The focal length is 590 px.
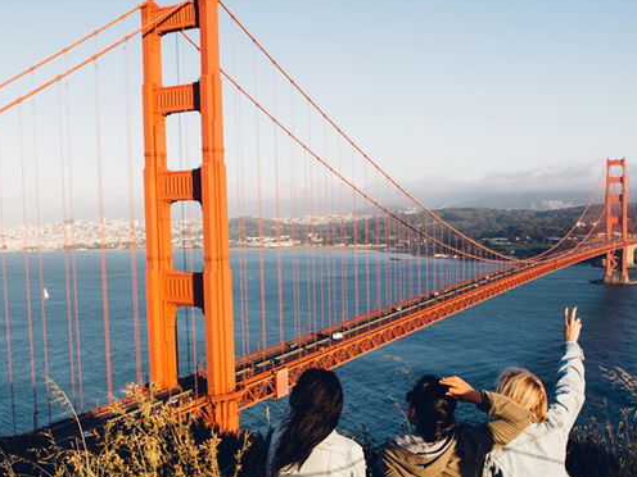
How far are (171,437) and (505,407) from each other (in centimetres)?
247

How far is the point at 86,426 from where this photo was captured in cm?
1129

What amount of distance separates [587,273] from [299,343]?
72081 mm

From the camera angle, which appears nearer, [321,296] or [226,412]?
[226,412]

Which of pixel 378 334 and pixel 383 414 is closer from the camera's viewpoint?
pixel 378 334

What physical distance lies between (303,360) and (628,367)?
21.9 metres

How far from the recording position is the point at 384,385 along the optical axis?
2864cm

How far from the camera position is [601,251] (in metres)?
61.4

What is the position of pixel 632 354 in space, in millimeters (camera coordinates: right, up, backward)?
(17528, -6622, -34111)

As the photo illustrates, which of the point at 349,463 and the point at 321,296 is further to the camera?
the point at 321,296

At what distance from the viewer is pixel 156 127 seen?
1291cm

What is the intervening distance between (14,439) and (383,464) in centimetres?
890

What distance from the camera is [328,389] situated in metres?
2.62

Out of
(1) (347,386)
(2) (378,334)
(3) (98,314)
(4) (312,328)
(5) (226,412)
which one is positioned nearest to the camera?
(5) (226,412)

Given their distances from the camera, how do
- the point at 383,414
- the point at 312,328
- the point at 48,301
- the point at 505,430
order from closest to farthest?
the point at 505,430 < the point at 383,414 < the point at 312,328 < the point at 48,301

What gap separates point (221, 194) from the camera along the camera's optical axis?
40.9 feet

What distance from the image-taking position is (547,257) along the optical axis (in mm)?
67886

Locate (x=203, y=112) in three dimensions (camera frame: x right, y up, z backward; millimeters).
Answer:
(-2410, 2604, -12205)

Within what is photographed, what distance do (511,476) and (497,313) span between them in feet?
165

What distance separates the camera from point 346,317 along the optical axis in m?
44.5

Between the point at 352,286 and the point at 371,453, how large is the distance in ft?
211

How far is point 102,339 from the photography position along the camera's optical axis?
40.1 metres

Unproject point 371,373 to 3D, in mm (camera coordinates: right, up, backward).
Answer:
(2772, -7240, -31040)
